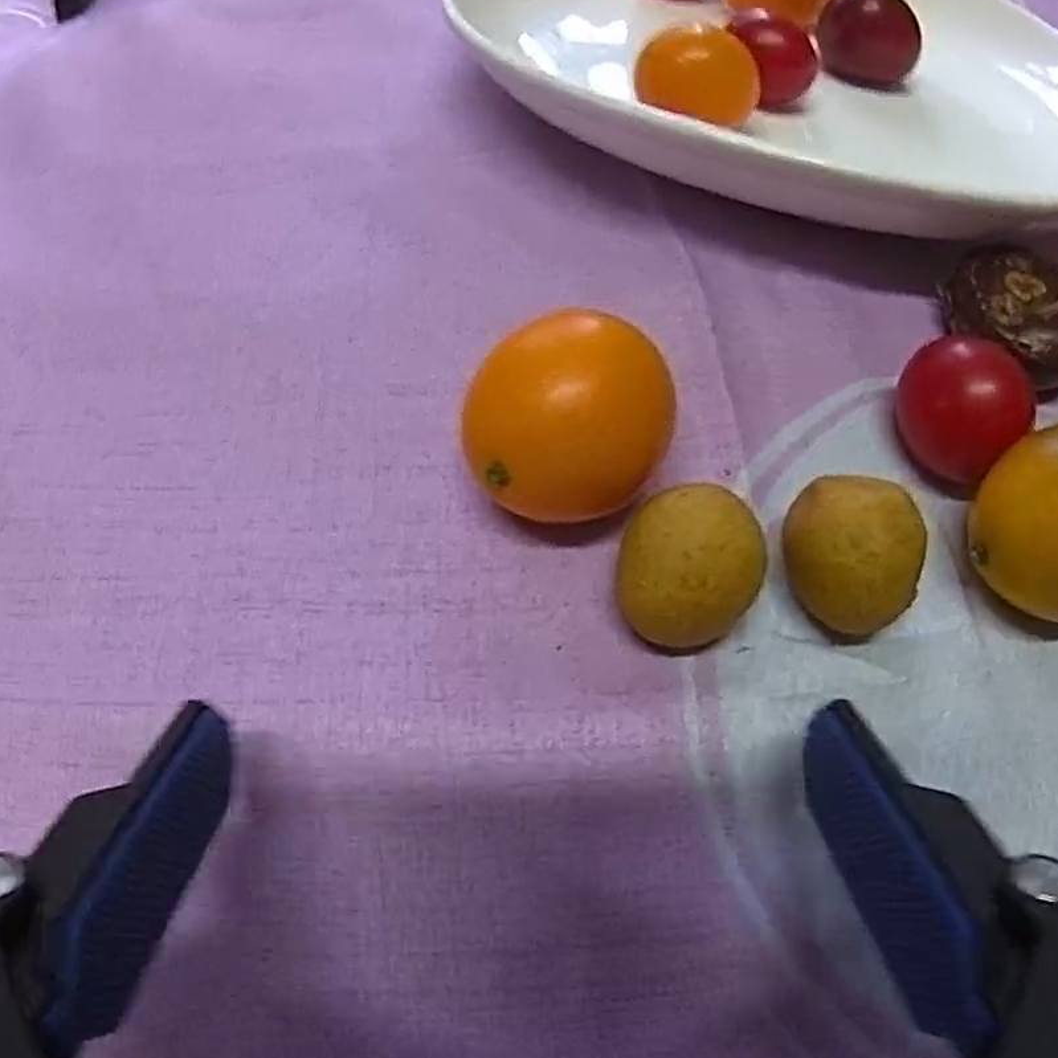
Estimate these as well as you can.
Q1. After a left-right mirror of this image, would the yellow-green fruit at (693, 562) sit in the left or right half?
A1. Left.

Q2. Of the right or left border of the picture, which does the yellow-green fruit at (693, 562) sit away from?
A2. Left.

